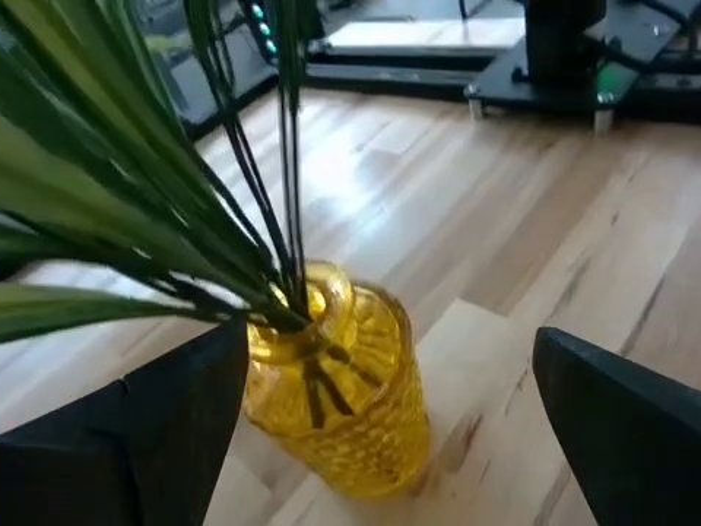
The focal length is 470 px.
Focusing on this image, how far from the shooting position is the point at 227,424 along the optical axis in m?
0.094

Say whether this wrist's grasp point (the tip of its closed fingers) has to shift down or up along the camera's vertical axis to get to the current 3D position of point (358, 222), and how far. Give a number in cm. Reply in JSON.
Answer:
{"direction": "up", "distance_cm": 5.0}

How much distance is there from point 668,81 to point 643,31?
8.2 centimetres

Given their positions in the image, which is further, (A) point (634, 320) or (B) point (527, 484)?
(A) point (634, 320)

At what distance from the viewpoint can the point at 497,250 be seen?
293 mm

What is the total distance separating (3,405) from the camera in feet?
1.083

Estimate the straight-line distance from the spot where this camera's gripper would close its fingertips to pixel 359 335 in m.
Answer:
0.051

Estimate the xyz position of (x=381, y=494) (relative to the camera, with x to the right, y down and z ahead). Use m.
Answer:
(0.014, 0.102, 0.206)

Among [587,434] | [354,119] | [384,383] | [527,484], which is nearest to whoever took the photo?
[587,434]

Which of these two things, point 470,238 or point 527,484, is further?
point 470,238

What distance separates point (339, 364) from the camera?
0.506 feet

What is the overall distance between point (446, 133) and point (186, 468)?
379 mm

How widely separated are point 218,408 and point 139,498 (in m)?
0.026

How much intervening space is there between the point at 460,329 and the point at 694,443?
0.198m

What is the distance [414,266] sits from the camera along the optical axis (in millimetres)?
305

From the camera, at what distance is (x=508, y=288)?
270 mm

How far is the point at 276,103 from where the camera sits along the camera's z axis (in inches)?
22.74

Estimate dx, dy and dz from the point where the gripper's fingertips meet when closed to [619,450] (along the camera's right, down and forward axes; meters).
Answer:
(0.033, 0.011, -0.033)

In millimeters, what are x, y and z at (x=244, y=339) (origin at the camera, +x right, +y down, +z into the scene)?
(-23, 17, 103)

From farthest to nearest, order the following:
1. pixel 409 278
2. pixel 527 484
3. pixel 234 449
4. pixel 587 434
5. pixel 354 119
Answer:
pixel 354 119, pixel 409 278, pixel 234 449, pixel 527 484, pixel 587 434

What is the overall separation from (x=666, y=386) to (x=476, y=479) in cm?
14.7

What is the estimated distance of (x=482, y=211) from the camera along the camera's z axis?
1.062 ft

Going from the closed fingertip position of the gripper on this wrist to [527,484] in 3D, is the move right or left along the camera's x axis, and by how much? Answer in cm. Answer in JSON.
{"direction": "right", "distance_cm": 6.2}

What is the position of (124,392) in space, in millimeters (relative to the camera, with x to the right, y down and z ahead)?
(-34, 19, 70)

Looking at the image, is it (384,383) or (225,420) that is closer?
(225,420)

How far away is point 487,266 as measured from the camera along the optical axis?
0.286 m

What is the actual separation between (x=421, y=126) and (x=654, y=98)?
7.17 inches
